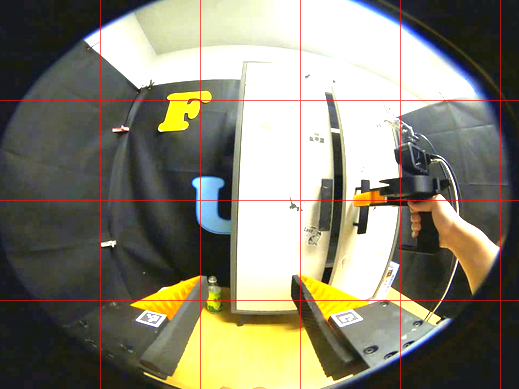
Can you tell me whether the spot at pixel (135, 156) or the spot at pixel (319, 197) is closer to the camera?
The spot at pixel (319, 197)
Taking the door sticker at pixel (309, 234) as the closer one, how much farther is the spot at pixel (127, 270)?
27 cm
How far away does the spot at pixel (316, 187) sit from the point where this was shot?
44 cm
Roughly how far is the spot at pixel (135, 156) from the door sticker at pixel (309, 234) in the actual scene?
96 cm
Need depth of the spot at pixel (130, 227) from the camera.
77 cm
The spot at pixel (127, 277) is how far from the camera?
70 cm
